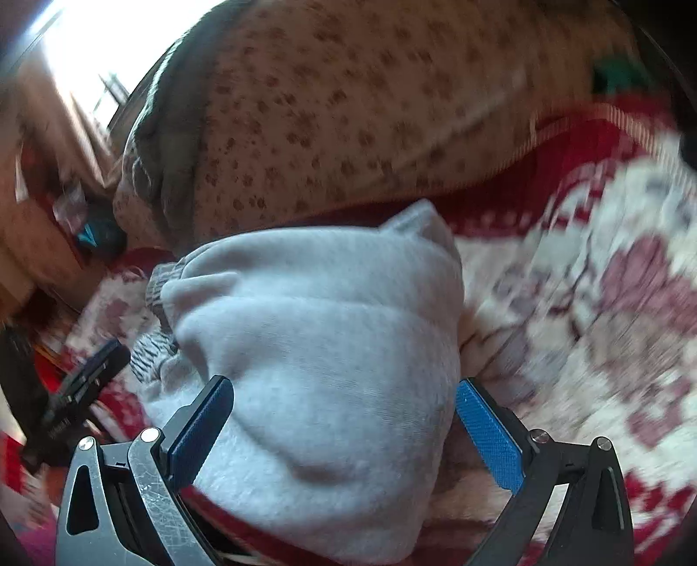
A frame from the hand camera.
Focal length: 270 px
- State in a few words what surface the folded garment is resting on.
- A red and cream floral cover
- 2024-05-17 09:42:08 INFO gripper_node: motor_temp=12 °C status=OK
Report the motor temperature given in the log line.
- The motor temperature in the log line is 12 °C.
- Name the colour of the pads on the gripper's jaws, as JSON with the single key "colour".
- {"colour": "blue"}
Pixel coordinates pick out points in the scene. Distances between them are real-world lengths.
- What's the distance between the point at (221, 507) and the point at (549, 291)?
- approximately 0.318 m
- What distance separates the point located at (314, 330) from the camera?
- approximately 0.140 m
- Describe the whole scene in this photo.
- A folded light grey garment lies on a floral cover, between the two blue-padded jaws of a gripper. Behind it is a padded, flower-patterned piece of upholstery with a dark grey cloth draped over it. Bright light comes in at the upper left, beside a curtain.
- I'd like the distance from the camera to the point at (221, 507).
- approximately 0.103 m
